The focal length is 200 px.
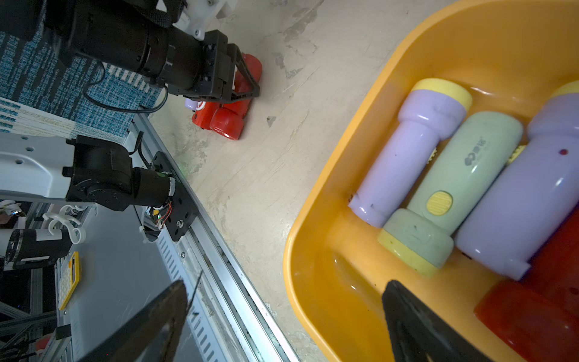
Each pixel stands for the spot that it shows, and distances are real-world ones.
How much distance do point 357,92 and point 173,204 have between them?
35.5 cm

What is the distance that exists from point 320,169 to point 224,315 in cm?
22.9

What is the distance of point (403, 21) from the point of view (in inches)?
9.10

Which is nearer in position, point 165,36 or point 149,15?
point 149,15

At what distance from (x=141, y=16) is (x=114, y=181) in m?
0.211

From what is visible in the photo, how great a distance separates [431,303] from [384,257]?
47mm

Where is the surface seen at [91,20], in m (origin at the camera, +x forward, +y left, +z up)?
(0.162, 0.155, 0.118)

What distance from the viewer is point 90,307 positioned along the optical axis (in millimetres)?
487

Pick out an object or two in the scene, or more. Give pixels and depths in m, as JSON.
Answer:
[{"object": "fat lilac flashlight", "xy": [526, 201], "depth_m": 0.128}, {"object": "pale green flashlight", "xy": [463, 175], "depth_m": 0.146}, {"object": "yellow-orange tray", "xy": [315, 187], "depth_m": 0.169}, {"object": "slim lilac flashlight", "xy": [407, 150], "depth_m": 0.170}]

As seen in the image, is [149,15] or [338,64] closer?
[149,15]

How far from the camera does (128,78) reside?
0.534 meters

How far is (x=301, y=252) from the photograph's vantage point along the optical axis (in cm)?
18.0

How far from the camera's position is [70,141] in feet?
0.902

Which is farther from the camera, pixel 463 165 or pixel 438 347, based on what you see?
pixel 463 165

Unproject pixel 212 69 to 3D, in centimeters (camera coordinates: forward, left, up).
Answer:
(23.2, 8.3, 11.7)

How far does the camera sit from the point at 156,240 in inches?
15.75

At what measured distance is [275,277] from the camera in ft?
0.838

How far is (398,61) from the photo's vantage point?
0.155 m
